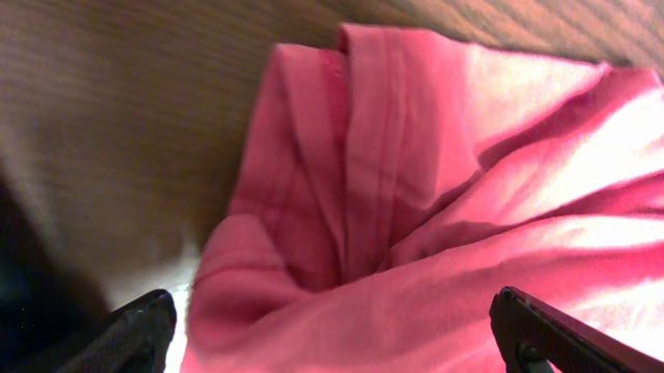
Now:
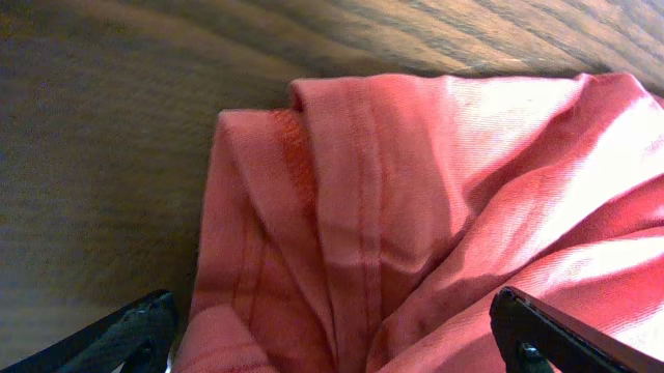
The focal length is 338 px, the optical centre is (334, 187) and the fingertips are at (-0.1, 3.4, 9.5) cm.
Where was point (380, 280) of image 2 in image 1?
[391, 212]
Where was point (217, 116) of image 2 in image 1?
[273, 46]
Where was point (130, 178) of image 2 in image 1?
[199, 92]
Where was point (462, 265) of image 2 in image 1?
[465, 210]
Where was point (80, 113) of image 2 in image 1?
[169, 31]
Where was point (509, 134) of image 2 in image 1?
[525, 106]
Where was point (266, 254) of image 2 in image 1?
[296, 174]
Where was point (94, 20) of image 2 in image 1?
out of view
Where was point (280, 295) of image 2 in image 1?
[304, 213]
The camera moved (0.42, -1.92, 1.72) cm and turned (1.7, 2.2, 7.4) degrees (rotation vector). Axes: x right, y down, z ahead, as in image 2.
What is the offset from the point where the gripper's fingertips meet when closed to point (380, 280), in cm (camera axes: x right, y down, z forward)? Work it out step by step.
Match in image 1: (391, 212)
Lens distortion: small
With the camera's turn undone = (391, 212) rotated by (-1.7, -2.2, -7.4) degrees = (381, 215)
Disparity in y = 215 − 280 = -65 px
Pixels from centre = 215 − 187 = 28 px
Depth = (focal length × move down − pixels from centre × move ahead) / disparity = (338 × (-1.92) − 28 × 1.72) / (-65) = (-648.96 − 48.16) / (-65) = -697.12 / (-65) = 10.7 cm
Right of the camera = (x − centre x) × depth / focal length = (380 − 334) × 10.7 / 338 = 1.5 cm
Down from the camera = (y − centre y) × depth / focal length = (280 − 187) × 10.7 / 338 = 2.9 cm
From the fingertips = (right, down, depth) − fingertips = (1.5, 2.9, 10.7) − (-0.1, 3.4, 9.5) = (1.6, -0.5, 1.2) cm
Would closing now pinch that exact spot? maybe
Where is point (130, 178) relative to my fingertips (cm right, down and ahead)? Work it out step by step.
Match in image 1: (199, 92)
Lens distortion: small
With the camera's turn undone = (199, 92) rotated by (-1.7, -2.2, -7.4) degrees = (174, 120)
Disparity in y = 120 − 178 = -58 px
Pixels from centre = 120 − 187 = -67 px
Depth = (focal length × move down − pixels from centre × move ahead) / disparity = (338 × (-1.92) − (-67) × 1.72) / (-58) = (-648.96 − (-115.24)) / (-58) = -533.72 / (-58) = 9.2 cm
Right of the camera = (x − centre x) × depth / focal length = (130 − 334) × 9.2 / 338 = -5.6 cm
Down from the camera = (y − centre y) × depth / focal length = (178 − 187) × 9.2 / 338 = -0.2 cm
From the fingertips = (right, down, depth) − fingertips = (-5.6, -0.2, 9.2) − (-0.1, 3.4, 9.5) = (-5.5, -3.6, -0.3) cm
Would closing now pinch that exact spot? no
